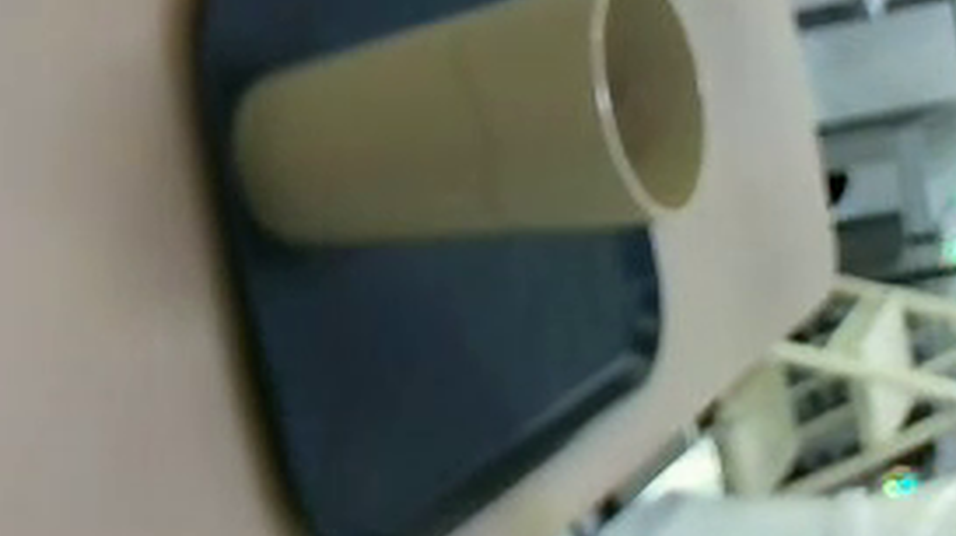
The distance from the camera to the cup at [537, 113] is 389 mm.
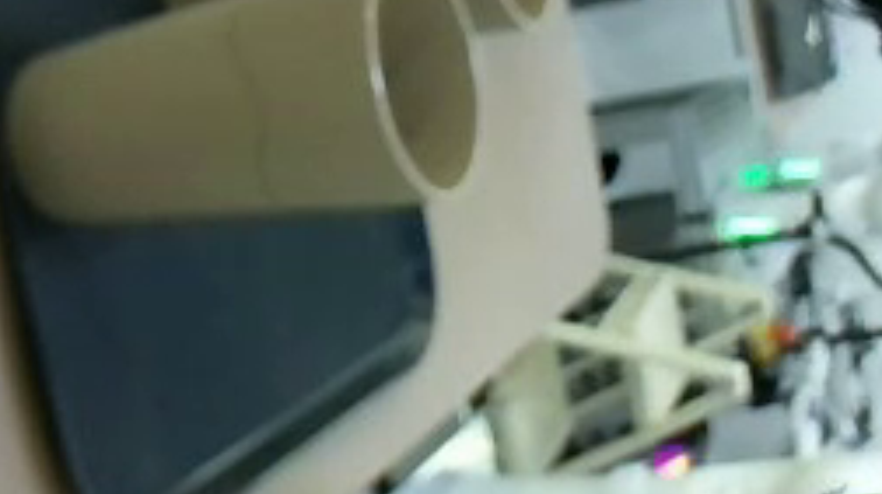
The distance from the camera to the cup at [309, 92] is 389 mm.
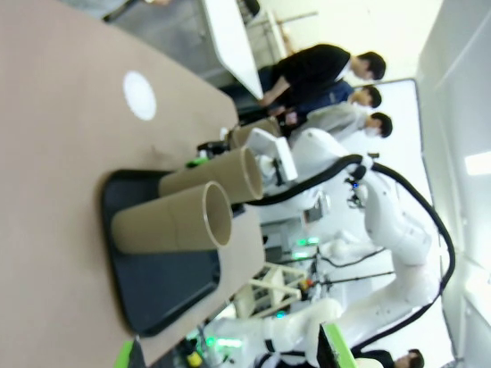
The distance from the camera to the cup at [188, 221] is 389 mm.
